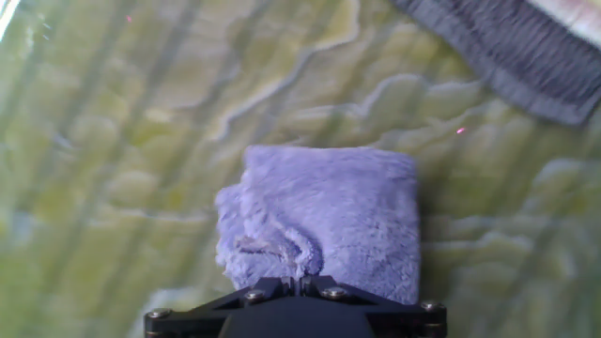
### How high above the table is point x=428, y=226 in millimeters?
0 millimetres

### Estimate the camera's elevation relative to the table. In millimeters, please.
289 millimetres

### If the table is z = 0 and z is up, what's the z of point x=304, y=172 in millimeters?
55 millimetres

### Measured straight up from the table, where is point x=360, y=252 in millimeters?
76 millimetres

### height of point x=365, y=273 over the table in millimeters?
79 millimetres

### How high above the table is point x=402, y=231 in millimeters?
67 millimetres

